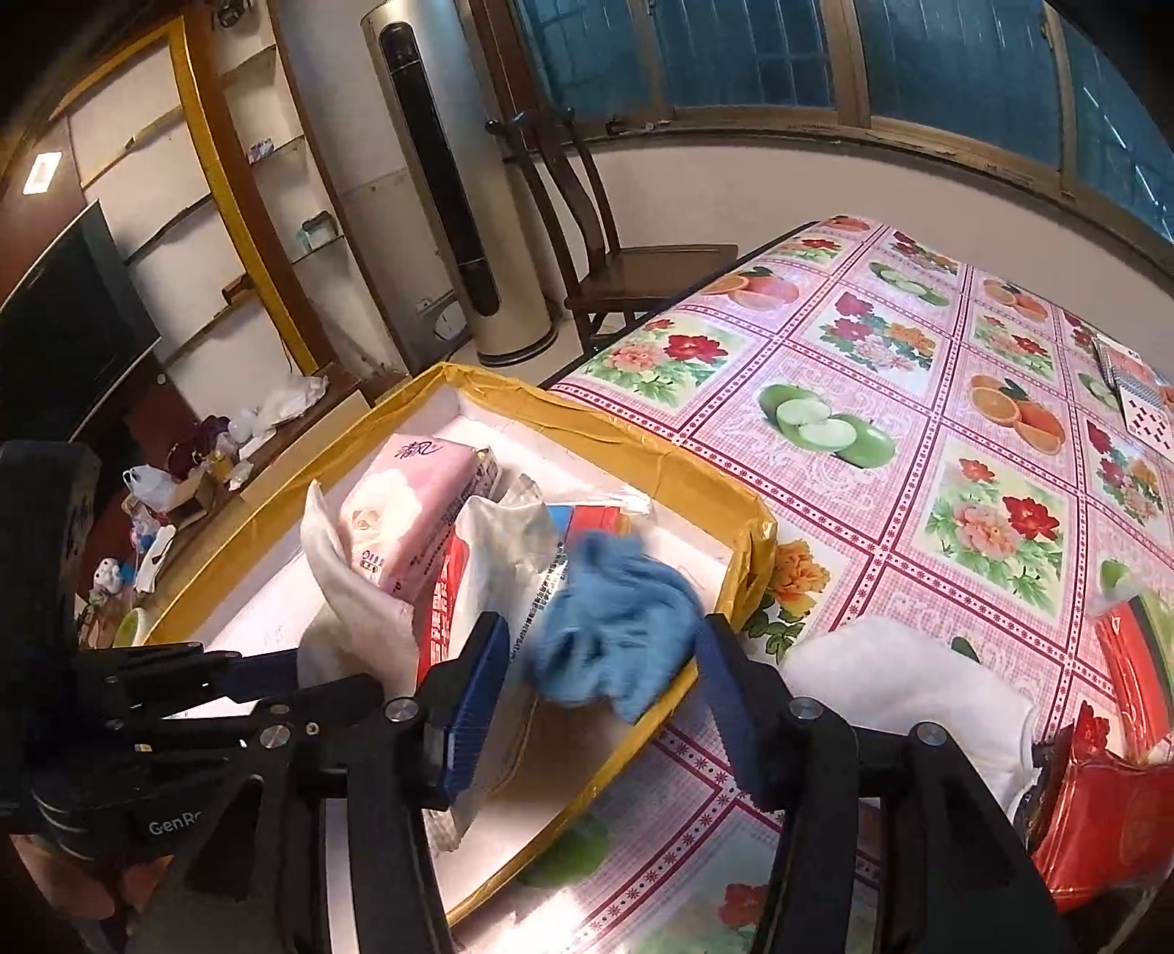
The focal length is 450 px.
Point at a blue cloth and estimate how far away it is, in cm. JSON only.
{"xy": [617, 630], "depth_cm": 13.4}
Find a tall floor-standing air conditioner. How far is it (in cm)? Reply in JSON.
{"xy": [454, 203], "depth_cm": 134.6}
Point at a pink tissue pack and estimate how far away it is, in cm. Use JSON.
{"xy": [397, 518], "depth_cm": 17.2}
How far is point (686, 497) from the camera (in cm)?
18.7
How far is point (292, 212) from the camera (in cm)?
119.0
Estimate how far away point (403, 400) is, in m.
0.258
